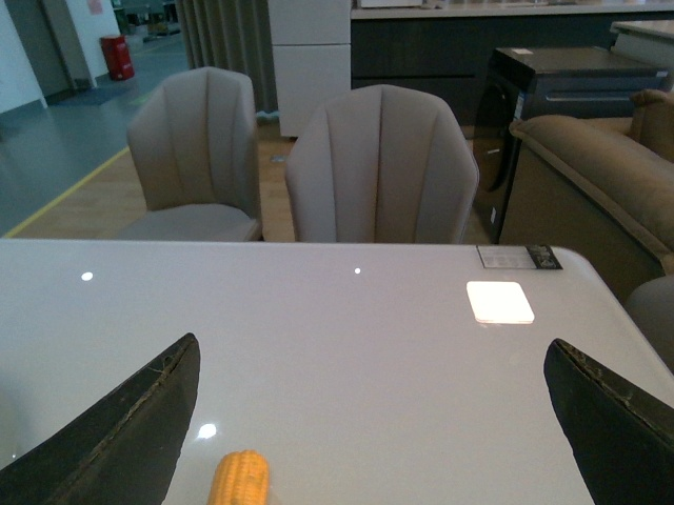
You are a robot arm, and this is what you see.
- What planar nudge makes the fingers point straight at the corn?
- 9.0cm left and 27.4cm down in the gripper's frame.
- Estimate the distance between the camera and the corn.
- It's 36.1cm away.
